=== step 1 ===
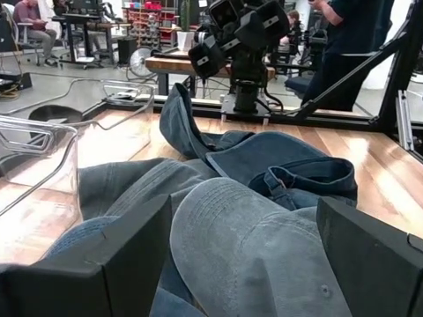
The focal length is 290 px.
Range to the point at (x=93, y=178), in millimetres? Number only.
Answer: 346
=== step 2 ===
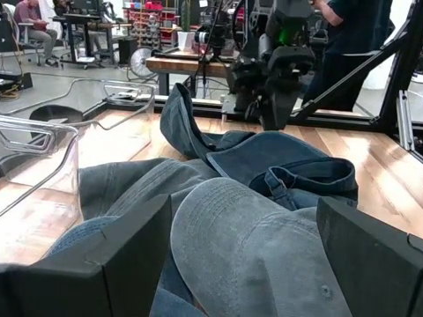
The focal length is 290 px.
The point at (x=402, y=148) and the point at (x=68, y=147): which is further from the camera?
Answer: point at (x=402, y=148)
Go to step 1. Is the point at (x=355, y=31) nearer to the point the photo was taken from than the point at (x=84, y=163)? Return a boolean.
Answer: False
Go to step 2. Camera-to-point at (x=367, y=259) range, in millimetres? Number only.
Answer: 74
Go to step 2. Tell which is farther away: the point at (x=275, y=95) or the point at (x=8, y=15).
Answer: point at (x=8, y=15)
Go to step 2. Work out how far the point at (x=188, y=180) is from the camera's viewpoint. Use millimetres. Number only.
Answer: 352
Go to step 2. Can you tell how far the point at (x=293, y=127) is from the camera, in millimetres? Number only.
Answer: 749
